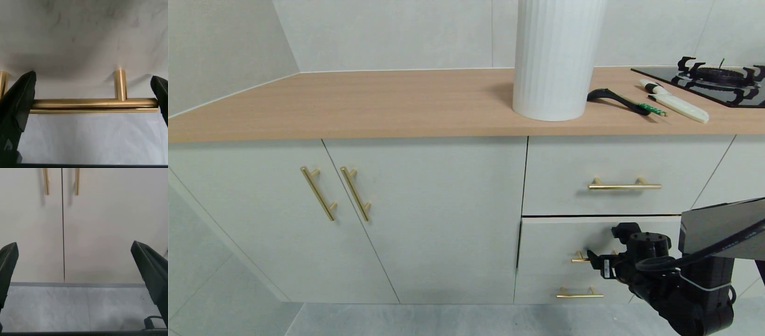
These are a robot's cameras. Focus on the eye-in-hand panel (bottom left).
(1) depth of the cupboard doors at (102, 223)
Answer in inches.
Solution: 20.6 in
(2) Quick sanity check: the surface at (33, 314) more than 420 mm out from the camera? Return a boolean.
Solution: true
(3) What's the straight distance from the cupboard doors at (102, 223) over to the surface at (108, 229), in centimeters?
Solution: 3.3 cm
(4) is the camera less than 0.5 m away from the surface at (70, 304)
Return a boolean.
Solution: false
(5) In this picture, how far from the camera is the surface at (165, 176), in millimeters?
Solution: 439 mm
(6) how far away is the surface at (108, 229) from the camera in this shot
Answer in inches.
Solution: 21.4 in
